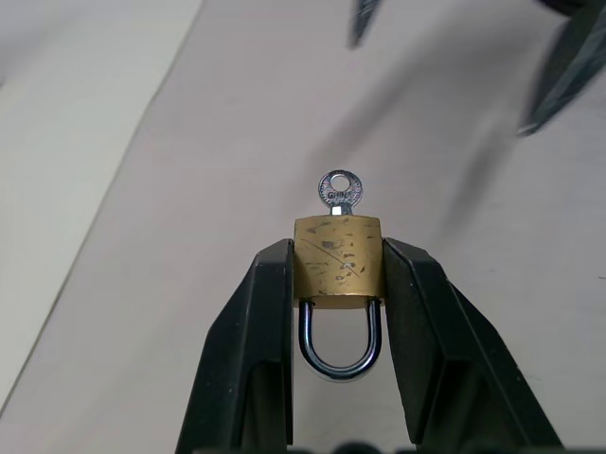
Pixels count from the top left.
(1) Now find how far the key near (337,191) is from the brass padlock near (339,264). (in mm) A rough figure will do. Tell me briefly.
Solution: Around 26 mm.
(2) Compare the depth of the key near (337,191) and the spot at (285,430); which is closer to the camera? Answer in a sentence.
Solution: The spot at (285,430) is the nearer one.
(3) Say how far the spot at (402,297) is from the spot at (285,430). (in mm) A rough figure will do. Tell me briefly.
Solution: Roughly 35 mm.
